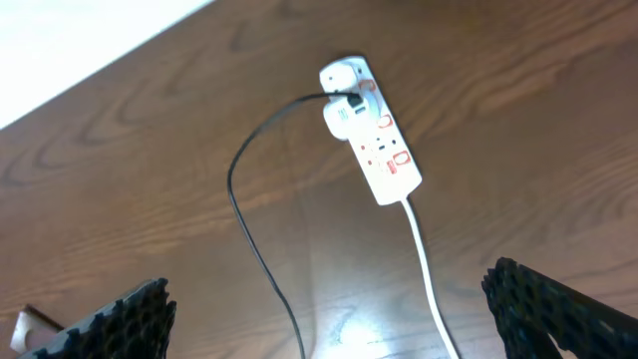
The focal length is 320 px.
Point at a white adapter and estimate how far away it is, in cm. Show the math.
Position in the image: (362, 124)
Edge pixels: (331, 63), (400, 200)
Apparent size = sqrt((400 - 331)^2 + (200 - 63)^2) = 153 px
Actual size: about 20.7 cm
Distance = focal length * actual size / apparent size = 320 * 20.7 / 153 = 43.3 cm
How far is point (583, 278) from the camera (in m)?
0.38
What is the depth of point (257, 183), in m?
0.49
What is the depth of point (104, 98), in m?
0.57
